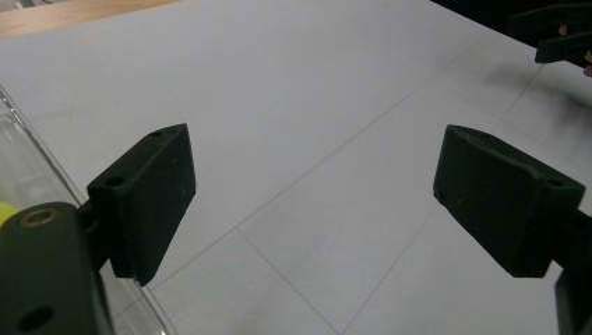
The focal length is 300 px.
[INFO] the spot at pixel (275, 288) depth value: 18.2 centimeters.
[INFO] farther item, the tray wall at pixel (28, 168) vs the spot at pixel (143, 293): The tray wall at pixel (28, 168).
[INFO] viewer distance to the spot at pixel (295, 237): 20.5 centimeters.
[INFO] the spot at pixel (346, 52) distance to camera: 37.8 centimeters.
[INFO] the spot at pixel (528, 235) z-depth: 6.9 centimeters.
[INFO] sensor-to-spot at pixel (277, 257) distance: 19.4 centimeters.
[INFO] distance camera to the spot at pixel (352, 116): 30.1 centimeters.
